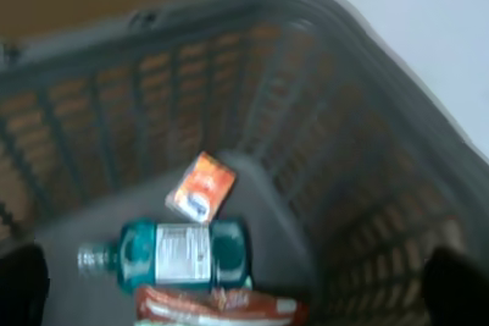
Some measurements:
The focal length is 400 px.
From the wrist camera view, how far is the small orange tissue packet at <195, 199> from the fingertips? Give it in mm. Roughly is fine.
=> 369 millimetres.
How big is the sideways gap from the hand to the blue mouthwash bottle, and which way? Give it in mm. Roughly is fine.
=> Left: 61 millimetres.
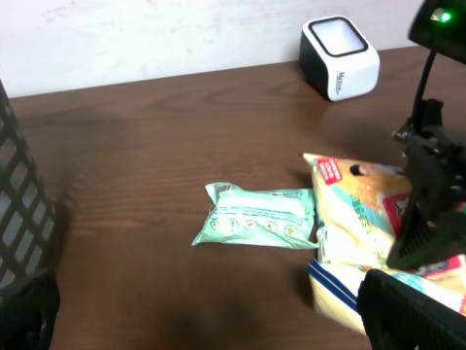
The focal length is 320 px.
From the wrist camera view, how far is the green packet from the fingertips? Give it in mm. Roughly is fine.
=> 227 millimetres.
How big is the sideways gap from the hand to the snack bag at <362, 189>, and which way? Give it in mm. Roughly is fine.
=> Right: 144 millimetres.
